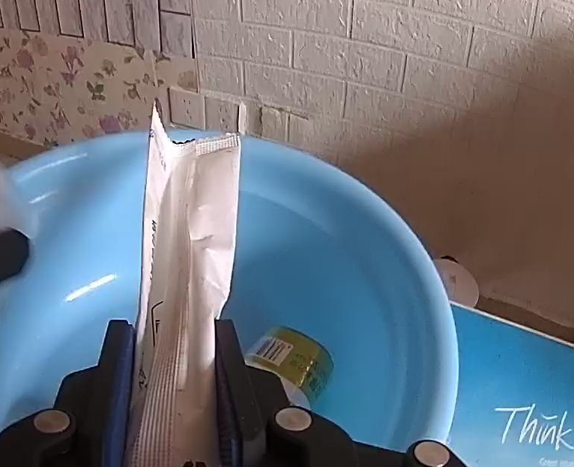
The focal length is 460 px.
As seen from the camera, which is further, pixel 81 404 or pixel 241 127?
pixel 241 127

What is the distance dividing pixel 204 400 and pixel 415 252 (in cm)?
13.1

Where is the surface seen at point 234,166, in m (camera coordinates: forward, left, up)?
(0.165, 0.019, 0.025)

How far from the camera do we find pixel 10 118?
3.860ft

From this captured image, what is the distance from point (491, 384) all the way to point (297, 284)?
0.479 ft

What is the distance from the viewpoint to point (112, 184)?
0.256 metres

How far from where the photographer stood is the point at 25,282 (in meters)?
0.235

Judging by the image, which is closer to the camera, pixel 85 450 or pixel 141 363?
pixel 85 450

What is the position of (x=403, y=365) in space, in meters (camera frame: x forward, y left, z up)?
(0.176, -0.049, -0.052)

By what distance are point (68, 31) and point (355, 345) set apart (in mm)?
1003

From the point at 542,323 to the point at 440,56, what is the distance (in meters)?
0.617

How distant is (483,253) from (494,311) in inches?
5.30

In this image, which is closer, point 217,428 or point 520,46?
point 217,428

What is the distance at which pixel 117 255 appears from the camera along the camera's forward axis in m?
0.272

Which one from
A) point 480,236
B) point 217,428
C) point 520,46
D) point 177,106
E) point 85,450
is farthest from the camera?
point 177,106

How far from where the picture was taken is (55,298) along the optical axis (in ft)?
0.819

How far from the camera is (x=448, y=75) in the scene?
2.260 feet

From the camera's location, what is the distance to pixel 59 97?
1048mm

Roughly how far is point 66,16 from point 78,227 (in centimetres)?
86.1

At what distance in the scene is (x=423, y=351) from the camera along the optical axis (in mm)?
169

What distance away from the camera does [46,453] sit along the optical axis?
6.4cm

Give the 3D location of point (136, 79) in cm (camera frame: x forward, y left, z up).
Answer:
(92.4, 31.9, 34.0)

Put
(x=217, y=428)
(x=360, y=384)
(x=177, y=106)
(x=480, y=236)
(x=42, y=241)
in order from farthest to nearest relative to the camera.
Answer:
1. (x=177, y=106)
2. (x=480, y=236)
3. (x=42, y=241)
4. (x=360, y=384)
5. (x=217, y=428)
